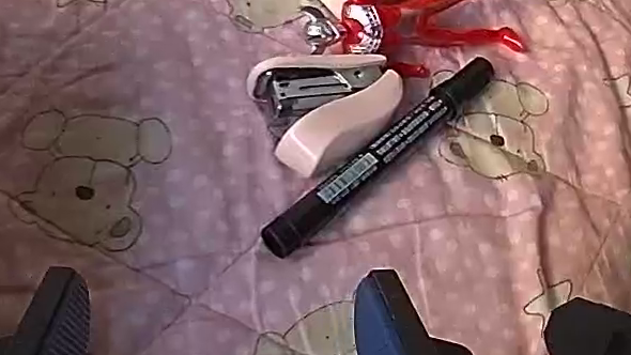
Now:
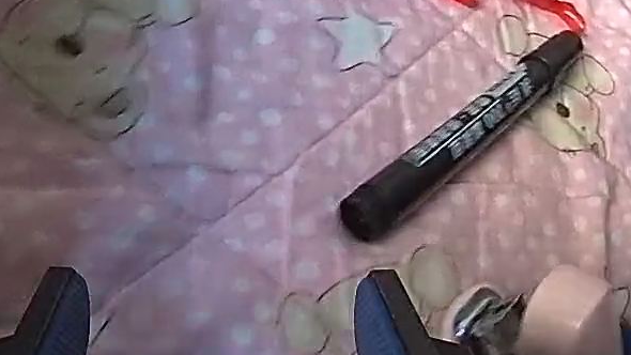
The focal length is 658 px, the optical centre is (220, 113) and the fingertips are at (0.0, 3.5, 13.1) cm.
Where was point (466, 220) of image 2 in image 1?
[403, 256]
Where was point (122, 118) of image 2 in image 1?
[127, 236]
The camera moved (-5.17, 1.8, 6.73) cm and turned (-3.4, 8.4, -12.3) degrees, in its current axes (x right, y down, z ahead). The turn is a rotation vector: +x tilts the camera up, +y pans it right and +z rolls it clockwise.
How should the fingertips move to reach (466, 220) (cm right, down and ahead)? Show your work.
Match in image 1: (403, 256)
Lens distortion: significant, but it mostly cancels in the depth
Without the rotation = (403, 256) rotated by (3.4, -8.4, 12.3) degrees = (273, 237)
Disparity in x = 273 − 466 = -193 px
Pixels from centre = 273 − 220 = 53 px
Depth = (focal length × move right − pixels from centre × move ahead) / disparity = (658 × (-5.17) − 53 × 6.73) / (-193) = (-3401.86 − 356.69) / (-193) = -3758.55 / (-193) = 19.5 cm
Right of the camera ≈ 7.8 cm
Down from the camera ≈ 3.4 cm
Offset = (right, down, depth) − fingertips = (7.8, 3.4, 19.5) − (0.0, 3.5, 13.1) = (7.8, -0.1, 6.4) cm
Between the fingers? no
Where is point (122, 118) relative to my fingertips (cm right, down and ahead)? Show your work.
Match in image 1: (127, 236)
Lens distortion: small
Without the rotation = (127, 236) rotated by (3.4, -8.4, 12.3) degrees = (7, 166)
Disparity in x = 7 − 122 = -115 px
Pixels from centre = 7 − 220 = -213 px
Depth = (focal length × move right − pixels from centre × move ahead) / disparity = (658 × (-5.17) − (-213) × 6.73) / (-115) = (-3401.86 − (-1433.49)) / (-115) = -1968.37 / (-115) = 17.1 cm
Right of the camera = (x − centre x) × depth / focal length = (122 − 220) × 17.1 / 658 = -2.5 cm
Down from the camera = (y − centre y) × depth / focal length = (118 − 113) × 17.1 / 658 = 0.1 cm
Offset = (right, down, depth) − fingertips = (-2.5, 0.1, 17.1) − (0.0, 3.5, 13.1) = (-2.5, -3.4, 4.0) cm
Between the fingers? no
